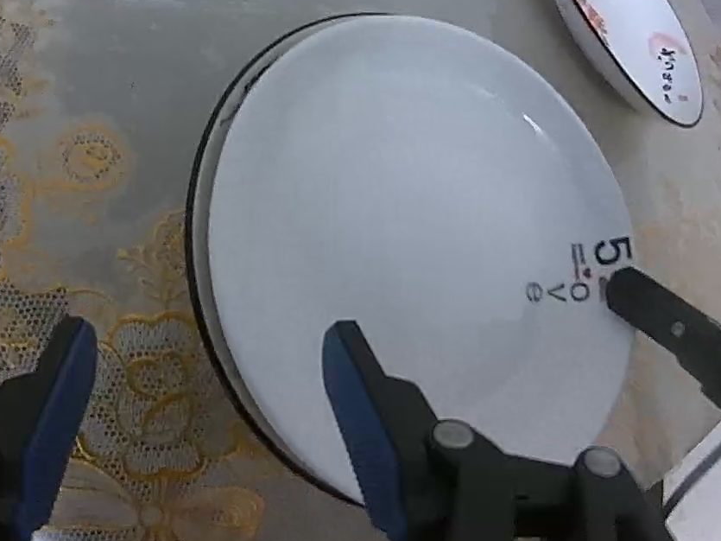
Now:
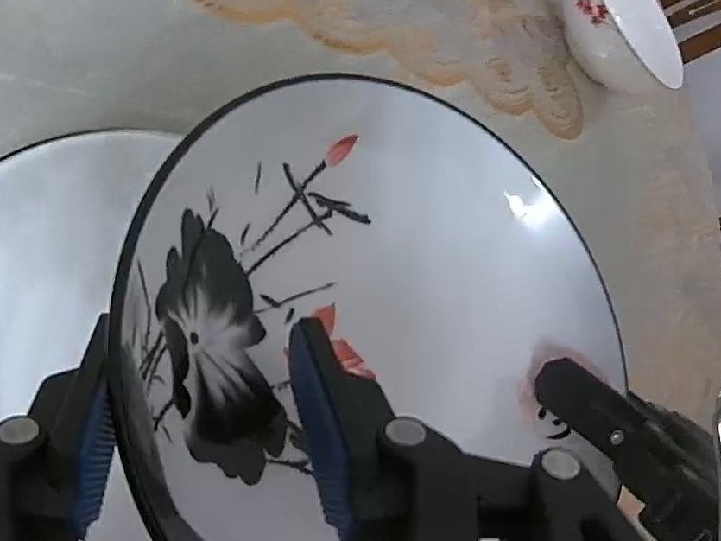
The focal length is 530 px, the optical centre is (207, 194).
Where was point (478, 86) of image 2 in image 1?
out of view
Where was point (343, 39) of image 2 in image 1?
out of view
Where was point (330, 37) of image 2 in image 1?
out of view
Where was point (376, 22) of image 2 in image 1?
out of view
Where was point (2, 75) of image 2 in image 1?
[170, 2]
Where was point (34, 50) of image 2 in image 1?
out of view
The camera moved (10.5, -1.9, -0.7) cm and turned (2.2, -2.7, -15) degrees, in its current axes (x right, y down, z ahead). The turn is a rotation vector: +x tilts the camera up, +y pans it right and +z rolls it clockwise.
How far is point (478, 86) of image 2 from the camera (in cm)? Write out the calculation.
In image 1: out of view, so can't triangulate
Estimated depth: about 28.7 cm
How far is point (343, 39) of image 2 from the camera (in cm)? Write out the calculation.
In image 1: out of view, so can't triangulate
Estimated depth: about 26.9 cm
